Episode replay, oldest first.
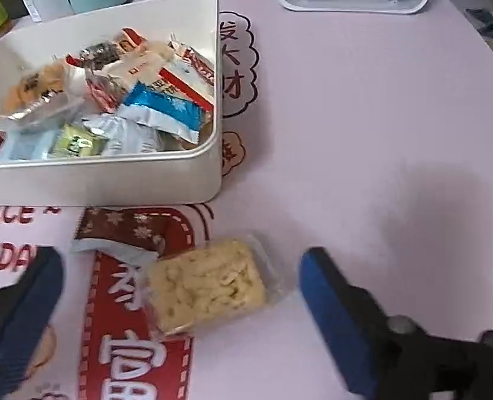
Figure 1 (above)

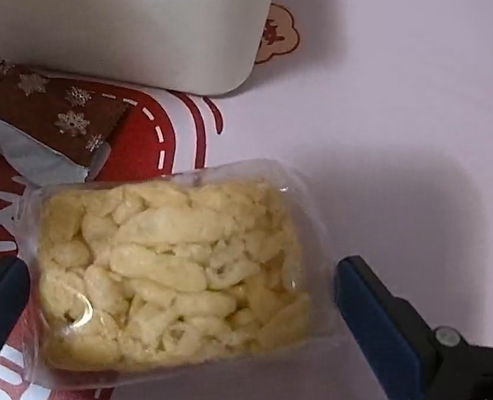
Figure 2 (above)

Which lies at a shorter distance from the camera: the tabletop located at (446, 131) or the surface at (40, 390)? the surface at (40, 390)
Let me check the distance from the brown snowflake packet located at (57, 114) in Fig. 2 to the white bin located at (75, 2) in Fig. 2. 5cm
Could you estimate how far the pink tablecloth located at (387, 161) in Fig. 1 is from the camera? 34cm
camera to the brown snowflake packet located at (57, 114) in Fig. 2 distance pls 14cm
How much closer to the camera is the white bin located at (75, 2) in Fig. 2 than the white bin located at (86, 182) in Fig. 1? 18cm
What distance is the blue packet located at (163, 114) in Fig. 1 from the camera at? 32cm
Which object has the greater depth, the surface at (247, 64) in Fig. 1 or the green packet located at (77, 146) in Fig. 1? the surface at (247, 64) in Fig. 1
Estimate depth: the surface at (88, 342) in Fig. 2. 9cm
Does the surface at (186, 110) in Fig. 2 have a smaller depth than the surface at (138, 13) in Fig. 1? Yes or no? yes
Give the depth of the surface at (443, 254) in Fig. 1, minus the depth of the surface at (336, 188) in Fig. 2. 14cm
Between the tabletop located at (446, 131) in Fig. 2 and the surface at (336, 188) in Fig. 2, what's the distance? 8cm
